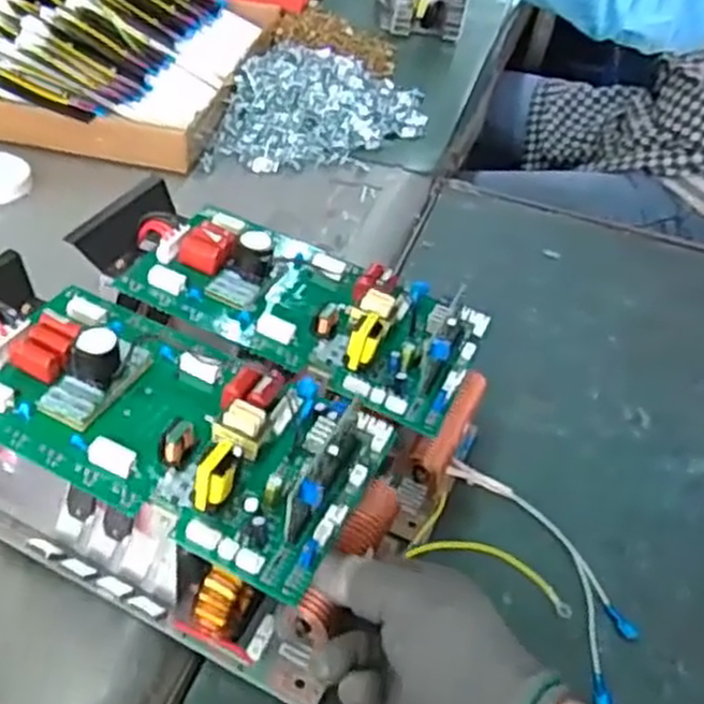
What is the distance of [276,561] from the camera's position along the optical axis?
0.395 meters

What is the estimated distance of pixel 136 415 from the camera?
0.447m

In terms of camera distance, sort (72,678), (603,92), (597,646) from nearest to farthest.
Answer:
1. (72,678)
2. (597,646)
3. (603,92)

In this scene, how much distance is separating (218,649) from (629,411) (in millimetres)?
410

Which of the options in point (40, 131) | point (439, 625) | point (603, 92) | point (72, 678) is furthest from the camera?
point (603, 92)

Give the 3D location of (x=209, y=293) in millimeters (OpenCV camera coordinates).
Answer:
(-93, -38, 542)

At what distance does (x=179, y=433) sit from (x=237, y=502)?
4.6 centimetres

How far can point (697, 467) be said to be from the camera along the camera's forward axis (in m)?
0.678

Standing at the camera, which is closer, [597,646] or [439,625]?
[439,625]

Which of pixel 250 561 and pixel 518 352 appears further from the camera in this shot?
pixel 518 352

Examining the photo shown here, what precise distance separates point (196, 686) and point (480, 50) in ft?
3.801

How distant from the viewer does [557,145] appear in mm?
1577

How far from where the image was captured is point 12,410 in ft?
1.405

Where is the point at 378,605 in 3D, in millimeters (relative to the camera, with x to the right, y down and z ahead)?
(12, 122, 409)

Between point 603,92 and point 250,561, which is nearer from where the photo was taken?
point 250,561

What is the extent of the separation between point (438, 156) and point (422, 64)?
1.398ft

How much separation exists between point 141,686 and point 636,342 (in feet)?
1.754

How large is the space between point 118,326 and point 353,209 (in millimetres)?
431

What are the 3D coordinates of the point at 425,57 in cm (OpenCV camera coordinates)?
(11.6, -47.7, 138.2)

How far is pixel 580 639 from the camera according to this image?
0.529 meters

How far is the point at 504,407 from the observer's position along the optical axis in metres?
0.672

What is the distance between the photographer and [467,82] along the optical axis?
1.200 metres

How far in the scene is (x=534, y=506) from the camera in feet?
1.984
